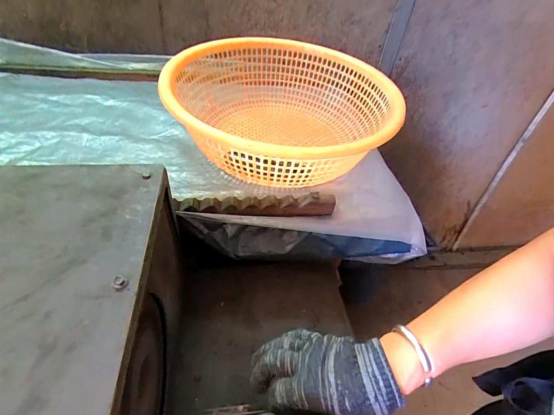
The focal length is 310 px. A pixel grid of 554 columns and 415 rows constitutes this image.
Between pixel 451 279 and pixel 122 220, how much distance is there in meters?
1.61

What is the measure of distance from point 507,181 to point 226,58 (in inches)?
49.71

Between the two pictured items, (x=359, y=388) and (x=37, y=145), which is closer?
(x=359, y=388)

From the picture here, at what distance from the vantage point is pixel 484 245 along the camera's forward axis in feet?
5.19

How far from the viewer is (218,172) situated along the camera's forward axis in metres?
0.53

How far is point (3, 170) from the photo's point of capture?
0.35 m

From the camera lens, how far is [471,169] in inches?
48.65

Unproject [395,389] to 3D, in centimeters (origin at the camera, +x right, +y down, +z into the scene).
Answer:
(10.9, 16.8, 28.6)

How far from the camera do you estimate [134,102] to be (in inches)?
25.69

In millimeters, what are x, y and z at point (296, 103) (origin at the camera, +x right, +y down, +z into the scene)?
(46, -242, 721)

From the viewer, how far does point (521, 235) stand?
155.2 centimetres

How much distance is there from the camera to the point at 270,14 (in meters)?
0.72

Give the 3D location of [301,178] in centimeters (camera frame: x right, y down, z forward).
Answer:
(3.8, -4.5, 47.6)

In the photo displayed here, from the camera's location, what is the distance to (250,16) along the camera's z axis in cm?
73.2

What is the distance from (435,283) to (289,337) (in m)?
1.40

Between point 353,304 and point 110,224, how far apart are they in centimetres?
132.8

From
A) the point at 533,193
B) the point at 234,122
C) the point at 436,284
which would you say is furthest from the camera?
the point at 436,284

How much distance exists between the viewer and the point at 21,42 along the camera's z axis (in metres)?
0.71

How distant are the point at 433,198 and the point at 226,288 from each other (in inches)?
44.02

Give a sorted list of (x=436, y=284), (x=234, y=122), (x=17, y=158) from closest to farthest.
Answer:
(x=17, y=158)
(x=234, y=122)
(x=436, y=284)

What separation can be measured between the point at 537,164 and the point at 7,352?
5.250 feet

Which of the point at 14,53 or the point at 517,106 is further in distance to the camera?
the point at 517,106

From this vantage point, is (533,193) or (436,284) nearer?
(533,193)
